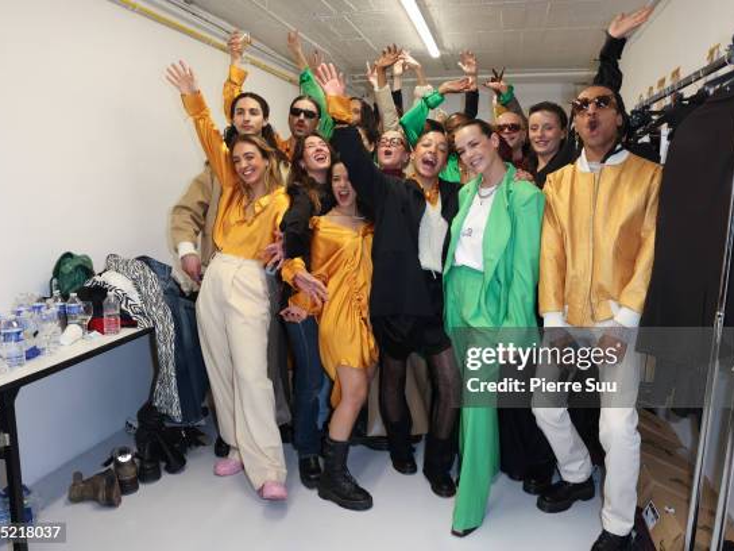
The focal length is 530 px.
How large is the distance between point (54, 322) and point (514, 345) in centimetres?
201

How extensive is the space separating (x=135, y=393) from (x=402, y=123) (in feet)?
7.67

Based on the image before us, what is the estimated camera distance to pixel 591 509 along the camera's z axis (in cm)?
232

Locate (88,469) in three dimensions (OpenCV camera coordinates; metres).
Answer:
(-1.45, 1.01, 2.78)

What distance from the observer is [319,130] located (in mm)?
3002

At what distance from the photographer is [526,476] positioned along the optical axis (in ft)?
8.22

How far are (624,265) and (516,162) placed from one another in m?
1.36

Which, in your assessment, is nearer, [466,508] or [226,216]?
[466,508]

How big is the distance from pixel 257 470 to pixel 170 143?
244cm

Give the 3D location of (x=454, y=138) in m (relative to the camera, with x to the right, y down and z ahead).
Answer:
(0.38, -0.59, 2.27)

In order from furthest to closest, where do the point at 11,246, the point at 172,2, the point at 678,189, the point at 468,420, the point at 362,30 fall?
1. the point at 362,30
2. the point at 172,2
3. the point at 11,246
4. the point at 468,420
5. the point at 678,189

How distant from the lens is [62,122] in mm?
2807

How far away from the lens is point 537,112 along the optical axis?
264 centimetres

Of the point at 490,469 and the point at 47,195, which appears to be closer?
the point at 490,469

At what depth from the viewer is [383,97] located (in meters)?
3.14

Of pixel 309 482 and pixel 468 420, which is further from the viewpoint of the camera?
pixel 309 482

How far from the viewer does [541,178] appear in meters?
2.58

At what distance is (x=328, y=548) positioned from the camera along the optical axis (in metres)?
2.11

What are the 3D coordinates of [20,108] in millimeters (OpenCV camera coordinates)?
(-1656, -798, 2560)

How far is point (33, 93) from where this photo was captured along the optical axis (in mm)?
2628

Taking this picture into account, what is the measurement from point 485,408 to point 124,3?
321cm

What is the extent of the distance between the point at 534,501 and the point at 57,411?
243 centimetres

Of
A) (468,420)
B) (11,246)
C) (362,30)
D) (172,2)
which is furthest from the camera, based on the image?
(362,30)
